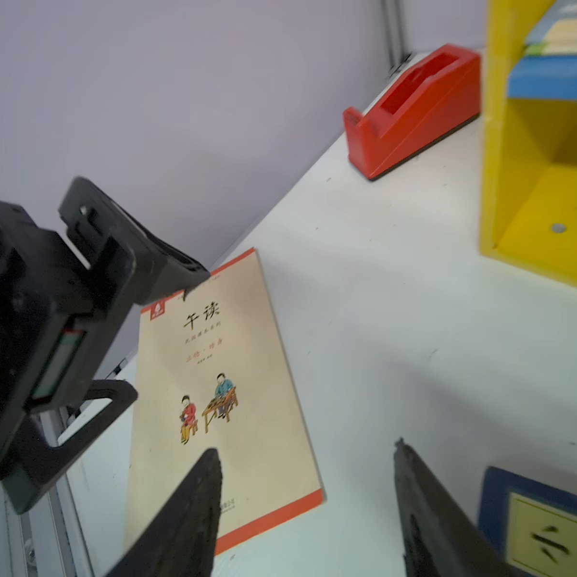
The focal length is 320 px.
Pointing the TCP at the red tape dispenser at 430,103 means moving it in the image up.
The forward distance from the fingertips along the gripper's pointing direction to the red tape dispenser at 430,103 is 13.6 inches.
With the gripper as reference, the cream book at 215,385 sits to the left.
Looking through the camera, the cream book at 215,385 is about 12.0 inches away.
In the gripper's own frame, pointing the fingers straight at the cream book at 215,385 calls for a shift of 3.4 inches left and 5.1 inches down.
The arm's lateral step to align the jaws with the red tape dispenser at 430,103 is 5.4 inches right.
